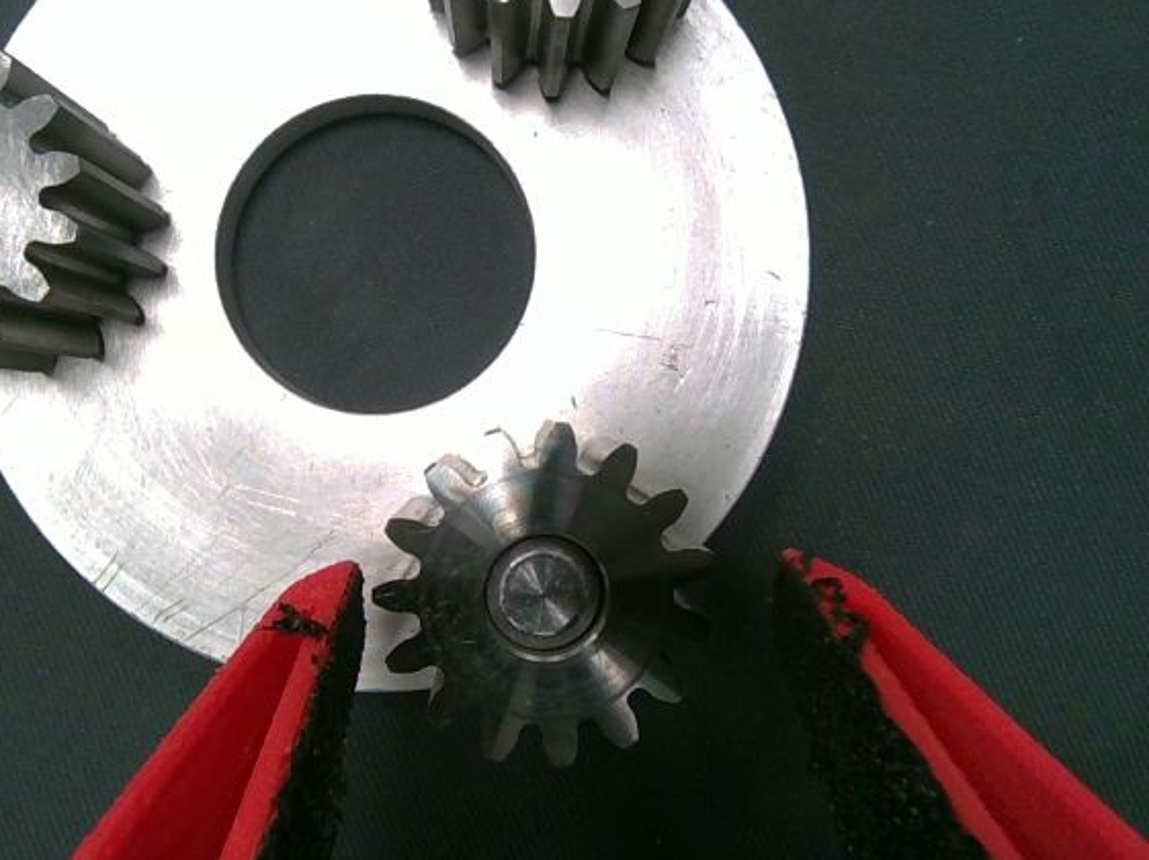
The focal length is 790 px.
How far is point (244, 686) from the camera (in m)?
0.072
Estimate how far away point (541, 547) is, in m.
0.095
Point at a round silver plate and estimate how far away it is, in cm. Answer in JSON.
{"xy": [222, 15], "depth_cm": 12.9}
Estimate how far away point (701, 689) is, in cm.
13.2
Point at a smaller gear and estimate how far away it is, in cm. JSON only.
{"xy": [541, 594], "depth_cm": 9.4}
